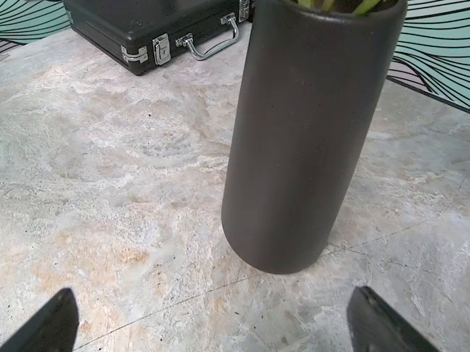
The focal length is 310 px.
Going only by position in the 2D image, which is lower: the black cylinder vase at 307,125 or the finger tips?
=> the finger tips
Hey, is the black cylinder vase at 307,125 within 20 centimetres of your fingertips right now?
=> yes
